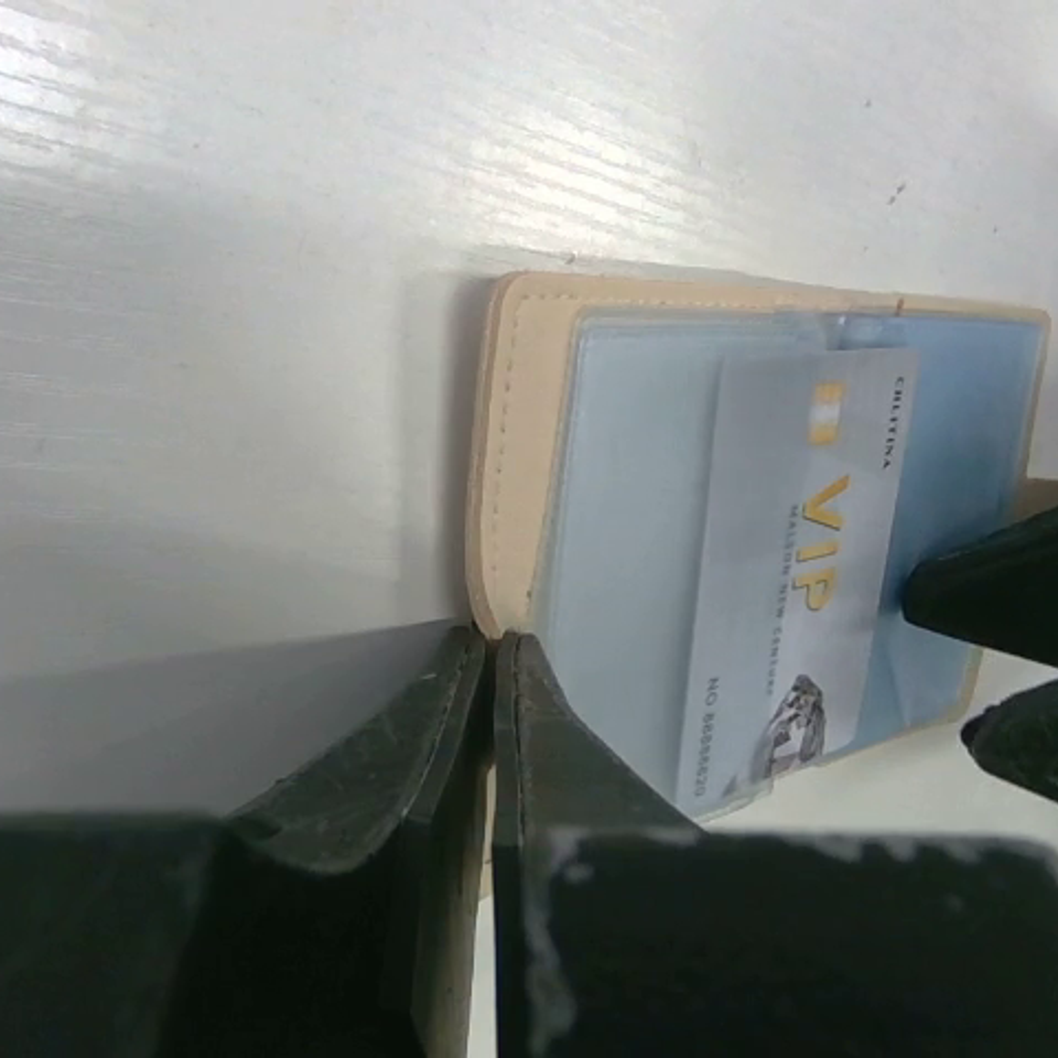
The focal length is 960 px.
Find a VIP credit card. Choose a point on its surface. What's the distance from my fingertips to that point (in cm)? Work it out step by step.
Where the fingertips would meet: at (498, 646), depth ≈ 14.9 cm
VIP credit card: at (810, 428), depth ≈ 17.7 cm
Forward = object depth - fingertip depth = 17.7 - 14.9 = 2.8 cm
Right of the fingertips ≈ 5.7 cm
Down from the fingertips ≈ -3.7 cm
Total distance = sqrt(forward^2 + right^2 + down^2) = sqrt(2.8^2 + 5.7^2 + (-3.7)^2) = 7.3 cm
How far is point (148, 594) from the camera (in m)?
0.123
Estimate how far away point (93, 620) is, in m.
0.119
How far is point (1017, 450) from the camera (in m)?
0.224
